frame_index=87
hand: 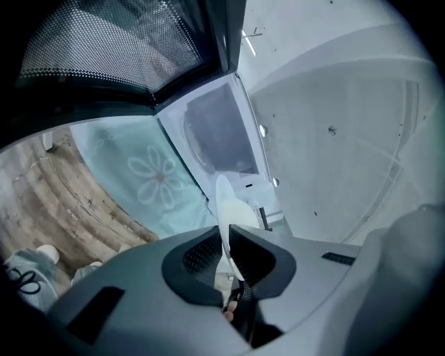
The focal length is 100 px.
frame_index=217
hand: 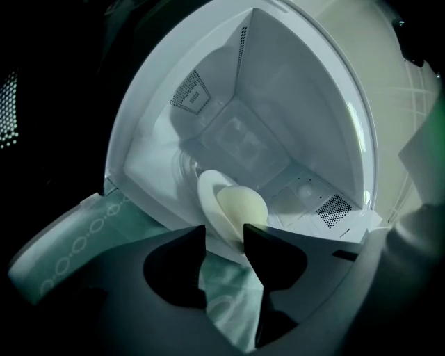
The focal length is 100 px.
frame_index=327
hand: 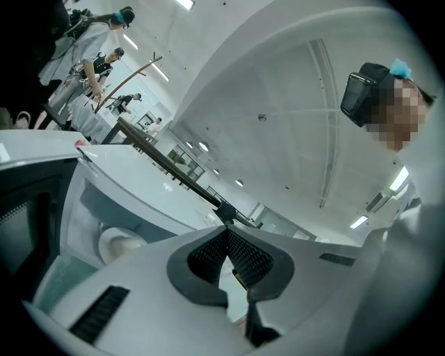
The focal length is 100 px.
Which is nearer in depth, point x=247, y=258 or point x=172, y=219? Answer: point x=247, y=258
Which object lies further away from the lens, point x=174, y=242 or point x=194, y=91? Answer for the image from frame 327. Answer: point x=194, y=91
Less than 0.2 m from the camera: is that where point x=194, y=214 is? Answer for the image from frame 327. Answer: no
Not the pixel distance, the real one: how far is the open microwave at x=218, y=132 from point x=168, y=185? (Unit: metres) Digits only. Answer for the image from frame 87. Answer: 0.199
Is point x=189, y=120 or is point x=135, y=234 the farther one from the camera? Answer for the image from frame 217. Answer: point x=189, y=120
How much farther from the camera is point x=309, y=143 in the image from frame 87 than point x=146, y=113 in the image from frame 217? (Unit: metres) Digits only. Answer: 2.345
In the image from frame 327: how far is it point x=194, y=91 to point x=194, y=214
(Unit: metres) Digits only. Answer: 2.152
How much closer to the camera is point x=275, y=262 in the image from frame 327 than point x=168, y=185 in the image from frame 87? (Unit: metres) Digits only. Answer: 0.202
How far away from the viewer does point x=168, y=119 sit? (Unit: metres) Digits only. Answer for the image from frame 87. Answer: 0.252
